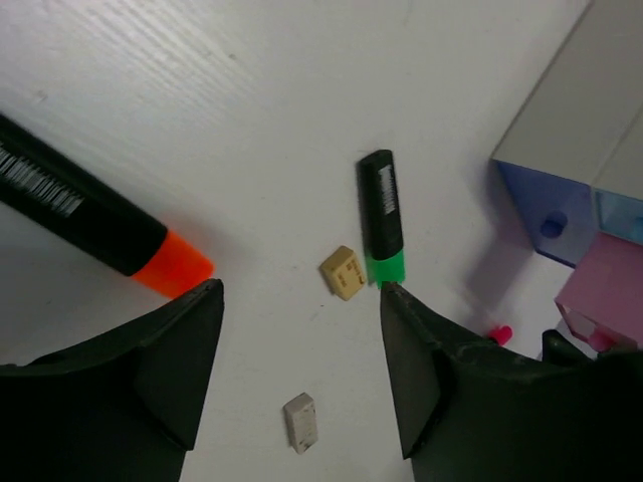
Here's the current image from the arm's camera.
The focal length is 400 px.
- How far apart, point to point, are pixel <623, 42> and the green-capped marker located at <382, 216>?
- 25.0 cm
- Find out if the tan eraser located at <344, 271> is farther than 10 cm from the camera
Write 1 for yes and 0 for no.
- 1
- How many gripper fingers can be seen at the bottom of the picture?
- Two
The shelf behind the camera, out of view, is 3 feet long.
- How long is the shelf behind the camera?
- 3 feet
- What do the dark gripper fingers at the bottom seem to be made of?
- Black plastic or rubber
- Let me know the depth of the orange-capped marker located at <100, 227>.
- 15.1 cm
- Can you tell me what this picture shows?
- A robot gripper's two black fingers hover over a pale surface holding a black marker with an orange end, a smaller black one with a green end, two small blocks, and some box-like shapes on the right.
- i need the depth for the green-capped marker located at <382, 216>
- 25.7 cm
